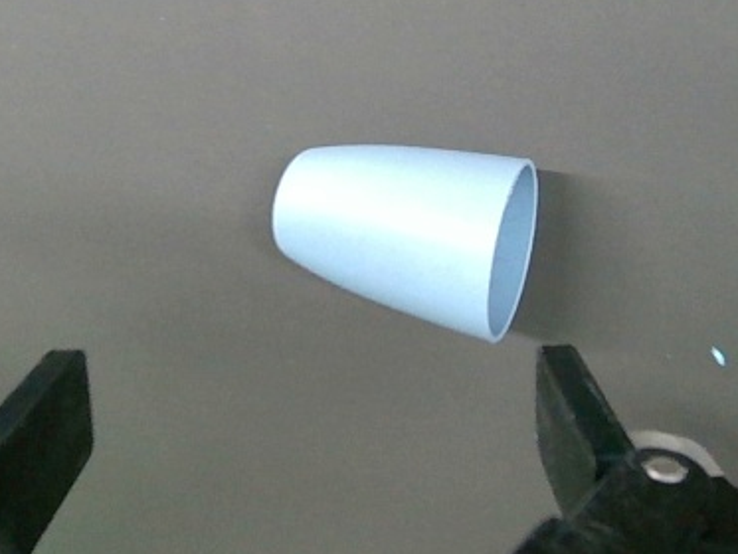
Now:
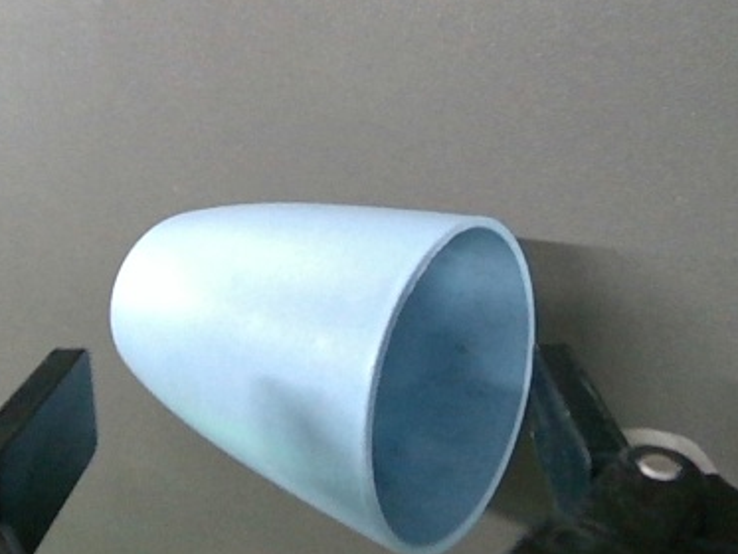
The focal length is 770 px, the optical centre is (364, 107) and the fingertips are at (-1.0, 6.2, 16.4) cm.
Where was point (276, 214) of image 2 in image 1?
[398, 154]
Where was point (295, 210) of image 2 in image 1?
[410, 152]
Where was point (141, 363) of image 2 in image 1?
[306, 257]
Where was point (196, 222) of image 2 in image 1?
[337, 156]
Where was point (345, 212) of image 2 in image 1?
[445, 155]
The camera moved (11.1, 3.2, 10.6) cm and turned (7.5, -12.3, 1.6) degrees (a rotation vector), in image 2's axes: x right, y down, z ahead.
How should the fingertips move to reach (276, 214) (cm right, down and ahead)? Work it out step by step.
Match in image 1: (398, 154)
Lens distortion: small
Without the rotation = (398, 154) rotated by (-7.5, 12.3, -1.6) degrees = (573, 257)
Parallax in x = 573 − 276 = 297 px
Pixels from centre = 573 − 364 = 209 px
Depth = (focal length × move right − pixels from centre × move ahead) ÷ parallax = (770 × 11.1 − 209 × 10.6) ÷ 297 = (8547 − 2215.4) ÷ 297 = 6331.6 ÷ 297 = 21.3 cm
Right of the camera = (x − centre x) × depth ÷ focal length = (276 − 364) × 21.3 ÷ 770 = -2.4 cm
Down from the camera = (y − centre y) × depth ÷ focal length = (214 − 107) × 21.3 ÷ 770 = 3.0 cm
From the fingertips = (right, down, depth) − fingertips = (-2.4, 3.0, 21.3) − (-1.0, 6.2, 16.4) = (-1.4, -3.2, 4.9) cm
Between the fingers? no
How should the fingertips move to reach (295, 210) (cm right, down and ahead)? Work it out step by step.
Match in image 1: (410, 152)
Lens distortion: small
Without the rotation = (410, 152) rotated by (-7.5, 12.3, -1.6) degrees = (586, 255)
Parallax in x = 586 − 295 = 291 px
Pixels from centre = 586 − 364 = 222 px
Depth = (focal length × move right − pixels from centre × move ahead) ÷ parallax = (770 × 11.1 − 222 × 10.6) ÷ 291 = (8547 − 2353.2) ÷ 291 = 6193.8 ÷ 291 = 21.3 cm
Right of the camera = (x − centre x) × depth ÷ focal length = (295 − 364) × 21.3 ÷ 770 = -1.9 cm
Down from the camera = (y − centre y) × depth ÷ focal length = (210 − 107) × 21.3 ÷ 770 = 2.8 cm
From the fingertips = (right, down, depth) − fingertips = (-1.9, 2.8, 21.3) − (-1.0, 6.2, 16.4) = (-0.9, -3.4, 4.9) cm
Between the fingers? no
